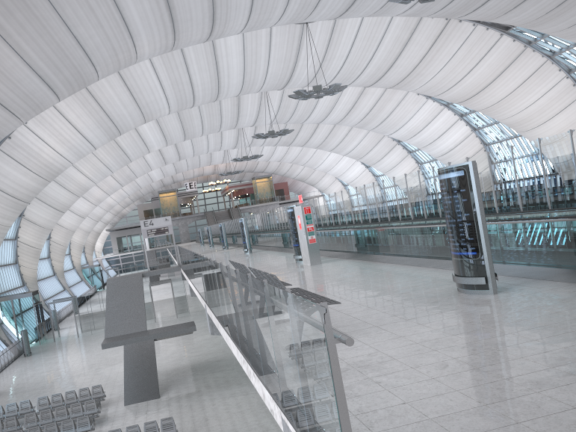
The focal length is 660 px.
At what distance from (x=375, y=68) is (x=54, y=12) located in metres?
29.4

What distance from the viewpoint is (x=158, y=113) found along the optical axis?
50.1m

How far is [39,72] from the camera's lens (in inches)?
1128

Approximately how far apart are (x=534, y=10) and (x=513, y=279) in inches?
1211

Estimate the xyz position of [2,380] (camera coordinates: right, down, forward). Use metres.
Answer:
(-16.22, 9.37, 38.36)

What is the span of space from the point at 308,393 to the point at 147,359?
28042 millimetres

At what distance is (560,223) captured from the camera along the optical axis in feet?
30.1

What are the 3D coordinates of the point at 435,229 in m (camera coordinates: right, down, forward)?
(3.01, 0.27, 13.45)

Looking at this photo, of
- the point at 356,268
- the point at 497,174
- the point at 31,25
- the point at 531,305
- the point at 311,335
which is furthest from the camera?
the point at 31,25

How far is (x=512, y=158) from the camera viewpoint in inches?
508

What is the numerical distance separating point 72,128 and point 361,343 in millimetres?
41423

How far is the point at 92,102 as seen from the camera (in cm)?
4421

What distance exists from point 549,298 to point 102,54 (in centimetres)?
2640

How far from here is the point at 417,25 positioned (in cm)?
4667

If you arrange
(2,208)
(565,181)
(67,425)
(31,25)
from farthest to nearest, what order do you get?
1. (2,208)
2. (31,25)
3. (67,425)
4. (565,181)

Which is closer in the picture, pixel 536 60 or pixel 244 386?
pixel 244 386

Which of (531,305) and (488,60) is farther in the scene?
(488,60)

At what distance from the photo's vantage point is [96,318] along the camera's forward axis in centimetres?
5231

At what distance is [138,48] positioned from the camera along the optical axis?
3161 cm

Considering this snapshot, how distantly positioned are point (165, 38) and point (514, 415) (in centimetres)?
3018

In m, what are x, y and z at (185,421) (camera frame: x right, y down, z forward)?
(-3.61, 7.25, 23.57)

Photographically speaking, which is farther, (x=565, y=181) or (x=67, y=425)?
(x=67, y=425)

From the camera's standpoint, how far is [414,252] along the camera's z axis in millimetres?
14802
